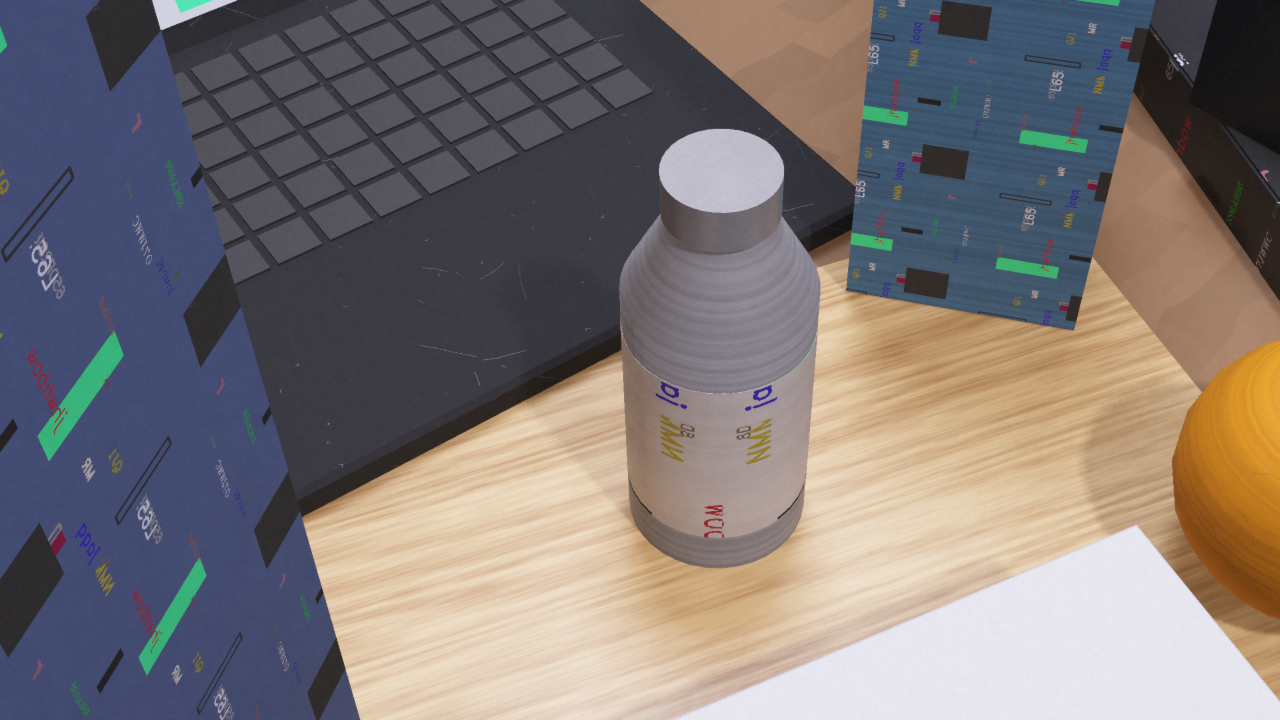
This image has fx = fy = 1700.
What depth would a depth sensor at the camera report for the point at 845,616 (cm)? Tell me briefly. 47.4cm, roughly.
How far away from the viewer does the bottle at 718,356 sit (cm)? Tell me briefly. 41.9cm, roughly.
the depth at the point at 84,233 (cm)? Tell me briefly. Approximately 25.2cm.
Next: the point at 843,37 or the point at 61,241, which is closer to the camera? Tell me briefly. The point at 61,241, by the look of it.
How far is the point at 389,242 located from the bottle at 718,356 (cm)? Tell me briefly. Roughly 18.0cm.
Quick check: how far is the point at 84,233 from the point at 611,322 (cm)? Tell me briefly. 29.3cm
